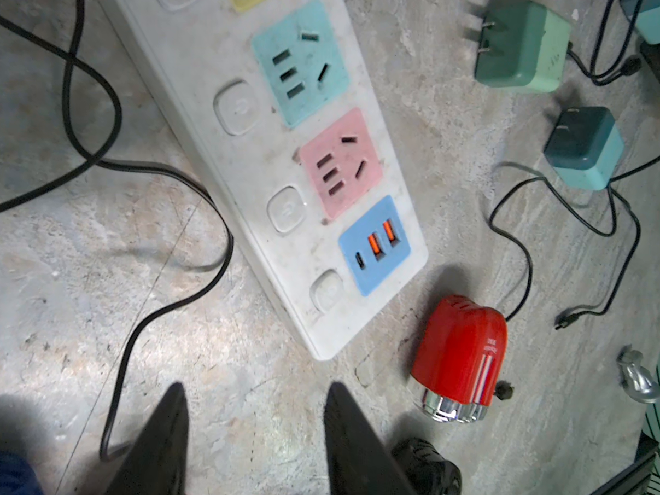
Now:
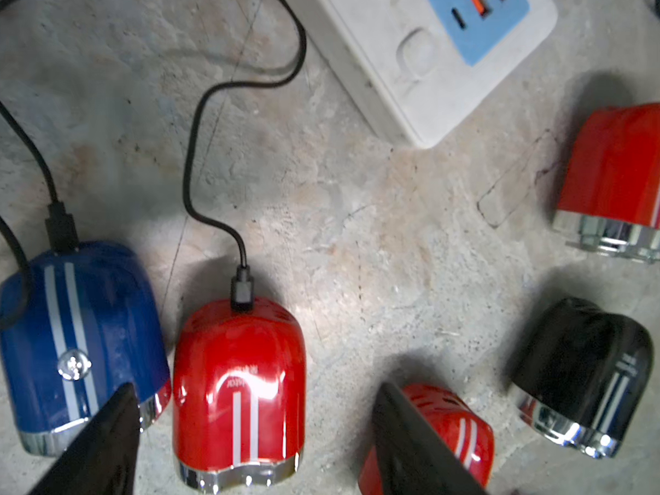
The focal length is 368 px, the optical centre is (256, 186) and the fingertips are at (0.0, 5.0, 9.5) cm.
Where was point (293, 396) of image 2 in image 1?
out of view
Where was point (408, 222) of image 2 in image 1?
[299, 390]
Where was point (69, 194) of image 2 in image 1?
out of view
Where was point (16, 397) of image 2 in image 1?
out of view
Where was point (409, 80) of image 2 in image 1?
[317, 312]
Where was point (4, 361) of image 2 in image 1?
out of view
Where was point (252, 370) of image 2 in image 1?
out of view
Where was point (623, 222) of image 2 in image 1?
[452, 401]
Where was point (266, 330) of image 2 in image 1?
out of view
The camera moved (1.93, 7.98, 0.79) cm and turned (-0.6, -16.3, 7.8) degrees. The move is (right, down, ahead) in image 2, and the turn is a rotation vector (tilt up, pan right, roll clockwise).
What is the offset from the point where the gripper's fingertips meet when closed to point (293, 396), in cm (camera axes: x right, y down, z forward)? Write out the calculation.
In image 1: out of view, so can't triangulate
Depth by eye ≈ 14.7 cm
Right of the camera ≈ 1.5 cm
Down from the camera ≈ 7.9 cm
From the fingertips = (right, down, depth) − fingertips = (1.5, 7.9, 14.7) − (0.0, 5.0, 9.5) = (1.5, 2.9, 5.2) cm
Between the fingers? no
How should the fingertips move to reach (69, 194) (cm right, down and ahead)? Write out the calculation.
In image 1: out of view, so can't triangulate
Depth by eye ≈ 15.0 cm
Right of the camera = (x − centre x) × depth / focal length = (69 − 256) × 15.0 / 368 = -7.6 cm
Down from the camera = (y − centre y) × depth / focal length = (194 − 186) × 15.0 / 368 = 0.3 cm
From the fingertips = (right, down, depth) − fingertips = (-7.6, 0.3, 15.0) − (0.0, 5.0, 9.5) = (-7.6, -4.7, 5.5) cm
Between the fingers? no
